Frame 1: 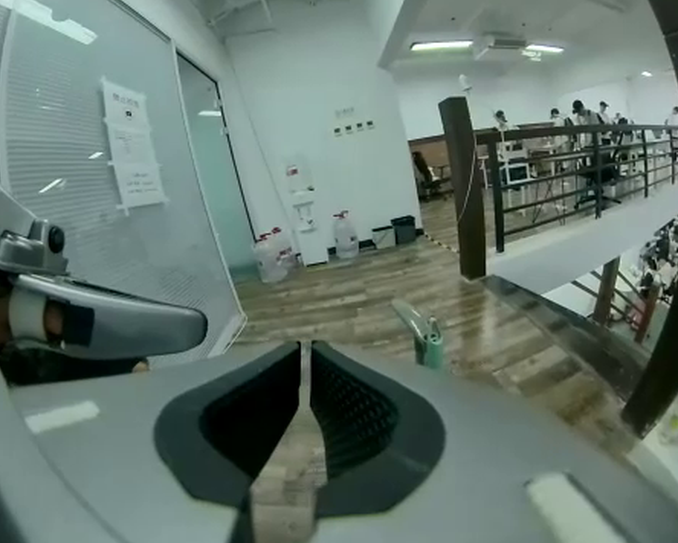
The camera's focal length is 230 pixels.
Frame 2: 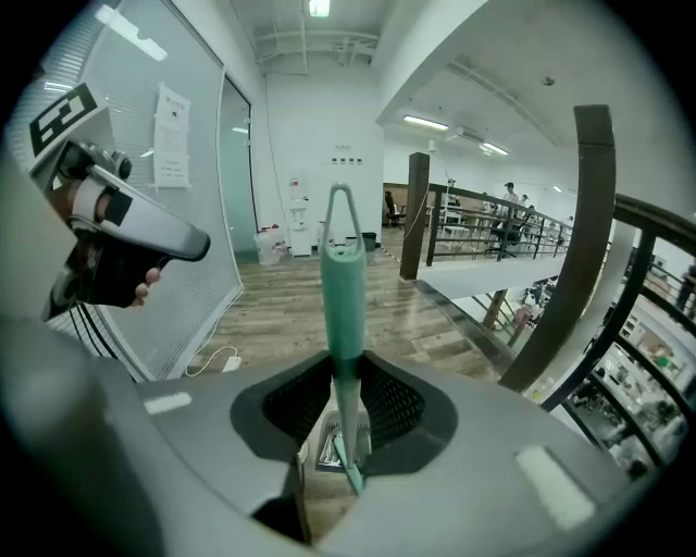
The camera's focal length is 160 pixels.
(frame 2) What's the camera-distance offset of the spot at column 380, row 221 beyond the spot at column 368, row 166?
0.40 m.

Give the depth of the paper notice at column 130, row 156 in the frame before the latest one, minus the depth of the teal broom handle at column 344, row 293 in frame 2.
0.68 m.

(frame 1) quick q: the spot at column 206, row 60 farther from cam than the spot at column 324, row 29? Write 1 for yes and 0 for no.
0

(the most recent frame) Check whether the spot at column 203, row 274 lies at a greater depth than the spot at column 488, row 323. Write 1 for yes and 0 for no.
0

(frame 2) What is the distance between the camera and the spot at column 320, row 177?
2.38 m.

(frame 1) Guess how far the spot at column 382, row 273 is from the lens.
2.17 m.

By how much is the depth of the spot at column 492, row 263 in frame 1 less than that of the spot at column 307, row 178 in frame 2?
0.72 m.

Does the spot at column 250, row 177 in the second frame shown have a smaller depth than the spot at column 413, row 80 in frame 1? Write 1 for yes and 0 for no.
1

